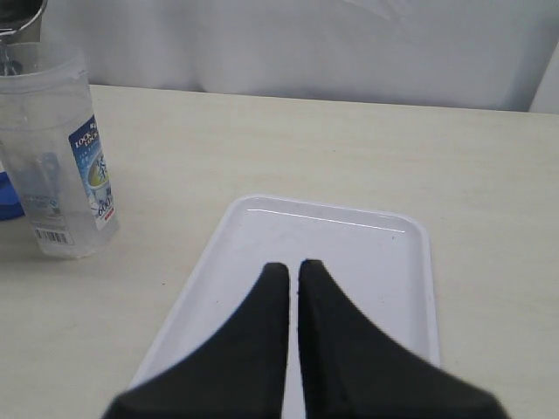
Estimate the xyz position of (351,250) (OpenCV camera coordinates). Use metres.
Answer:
(0.071, 0.057, 0.418)

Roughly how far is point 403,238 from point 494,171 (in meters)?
0.198

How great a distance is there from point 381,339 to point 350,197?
16.66 inches

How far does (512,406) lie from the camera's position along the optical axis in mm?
296

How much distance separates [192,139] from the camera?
602 millimetres

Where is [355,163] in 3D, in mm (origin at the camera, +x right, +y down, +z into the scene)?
(100, -37, 558)

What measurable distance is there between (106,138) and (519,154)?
56.4 centimetres

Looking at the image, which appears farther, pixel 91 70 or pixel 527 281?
pixel 91 70

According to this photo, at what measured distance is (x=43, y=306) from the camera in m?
0.356

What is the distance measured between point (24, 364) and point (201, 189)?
0.802ft

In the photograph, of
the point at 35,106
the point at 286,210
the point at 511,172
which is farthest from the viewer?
the point at 511,172

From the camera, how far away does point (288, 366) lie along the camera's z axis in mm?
317

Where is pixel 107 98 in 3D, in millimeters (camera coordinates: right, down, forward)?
(-281, -155, 713)

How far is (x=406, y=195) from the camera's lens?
501 millimetres

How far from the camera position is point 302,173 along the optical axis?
535mm

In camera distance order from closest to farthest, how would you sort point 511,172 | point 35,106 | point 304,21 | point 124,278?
point 35,106 < point 124,278 < point 511,172 < point 304,21

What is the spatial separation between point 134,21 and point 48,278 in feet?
1.569

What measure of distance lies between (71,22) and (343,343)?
2.618 ft

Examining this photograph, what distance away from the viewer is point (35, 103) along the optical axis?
0.308 meters

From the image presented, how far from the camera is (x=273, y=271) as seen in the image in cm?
10.8

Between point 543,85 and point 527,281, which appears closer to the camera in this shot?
point 527,281

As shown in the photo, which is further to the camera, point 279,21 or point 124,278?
point 279,21

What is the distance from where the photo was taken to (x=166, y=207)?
471 millimetres
